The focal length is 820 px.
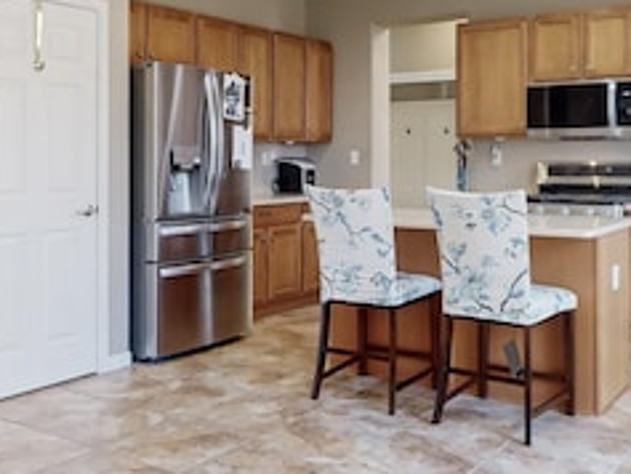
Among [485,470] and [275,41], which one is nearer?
[485,470]

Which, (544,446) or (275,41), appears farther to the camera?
(275,41)

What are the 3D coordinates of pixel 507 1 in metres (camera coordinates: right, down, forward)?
(1.45, -1.79, 6.05)

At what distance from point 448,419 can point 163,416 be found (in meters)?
1.29

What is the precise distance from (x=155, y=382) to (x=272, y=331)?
52.6 inches

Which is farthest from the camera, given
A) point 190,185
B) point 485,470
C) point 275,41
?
point 275,41

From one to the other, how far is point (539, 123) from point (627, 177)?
0.70 metres

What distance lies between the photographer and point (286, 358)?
4910mm

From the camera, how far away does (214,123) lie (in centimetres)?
502

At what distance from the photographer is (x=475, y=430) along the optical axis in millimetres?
3608

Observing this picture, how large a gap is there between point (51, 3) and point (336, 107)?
3280 mm

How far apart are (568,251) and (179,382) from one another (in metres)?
2.10

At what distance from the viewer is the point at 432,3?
252 inches

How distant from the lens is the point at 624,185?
5639 millimetres

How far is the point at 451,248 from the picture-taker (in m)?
3.52

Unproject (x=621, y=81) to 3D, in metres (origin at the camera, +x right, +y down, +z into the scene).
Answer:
(2.04, -1.05, 5.37)

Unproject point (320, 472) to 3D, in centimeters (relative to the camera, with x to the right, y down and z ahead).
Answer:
(2, 86, 316)

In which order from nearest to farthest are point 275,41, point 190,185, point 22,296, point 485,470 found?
point 485,470 → point 22,296 → point 190,185 → point 275,41

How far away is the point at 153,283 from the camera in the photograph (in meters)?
4.77

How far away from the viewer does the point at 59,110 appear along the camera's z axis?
4.25m

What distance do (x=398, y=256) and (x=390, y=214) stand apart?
657 millimetres

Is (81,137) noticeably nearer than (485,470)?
No

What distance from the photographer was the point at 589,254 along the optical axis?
12.1 ft
